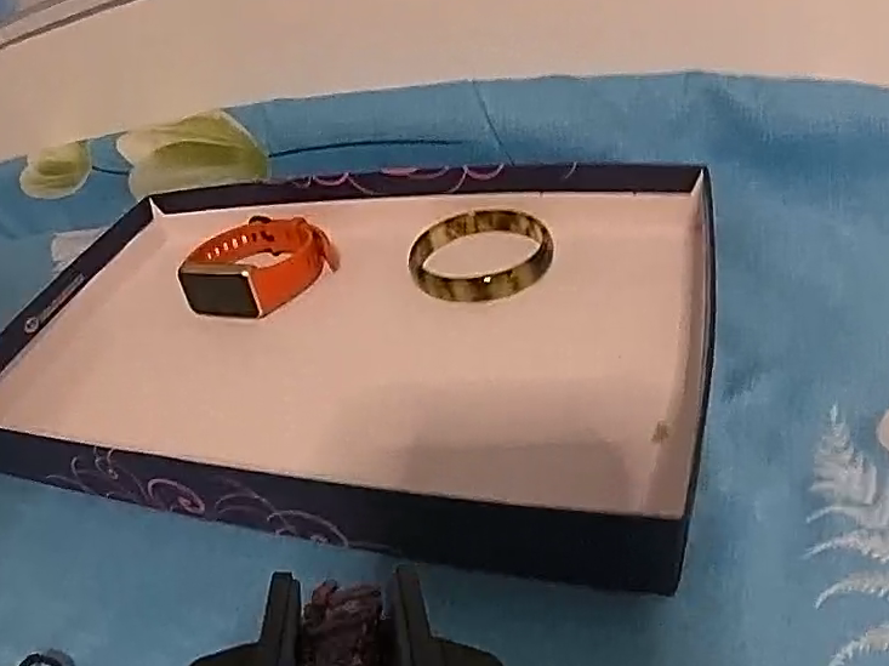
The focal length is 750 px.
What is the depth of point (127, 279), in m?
0.39
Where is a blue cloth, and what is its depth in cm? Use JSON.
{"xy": [875, 220], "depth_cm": 26.0}
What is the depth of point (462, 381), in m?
0.26
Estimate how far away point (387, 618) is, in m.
0.12
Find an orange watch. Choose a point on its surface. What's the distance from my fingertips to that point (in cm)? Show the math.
Where the fingertips would meet: at (342, 616), depth ~ 12.9 cm
Orange watch: at (221, 286), depth ~ 31.9 cm
Ahead = object depth - fingertip depth = 31.9 - 12.9 = 19.0 cm
Right of the fingertips ~ -5.1 cm
Down from the fingertips ~ -9.1 cm
Total distance = sqrt(ahead**2 + right**2 + down**2) = sqrt(19.0**2 + (-5.1)**2 + (-9.1)**2) = 21.7 cm
